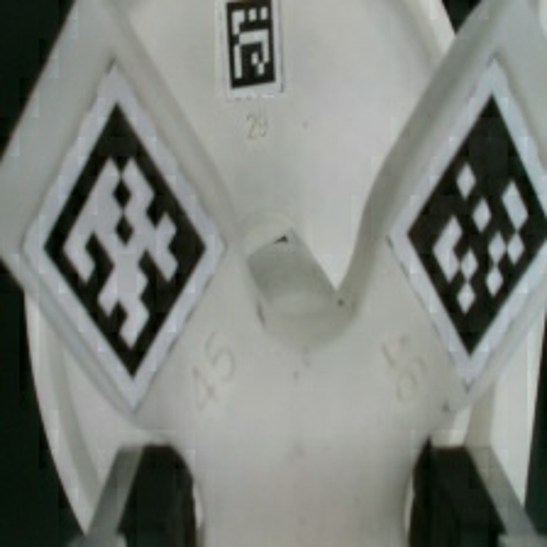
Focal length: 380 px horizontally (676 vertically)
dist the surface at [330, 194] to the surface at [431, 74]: 5 centimeters
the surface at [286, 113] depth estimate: 18 centimeters
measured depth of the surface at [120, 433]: 18 centimeters
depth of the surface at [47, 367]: 17 centimeters
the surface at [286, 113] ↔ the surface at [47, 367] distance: 12 centimeters
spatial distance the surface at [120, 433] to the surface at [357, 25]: 15 centimeters
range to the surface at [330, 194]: 18 centimeters
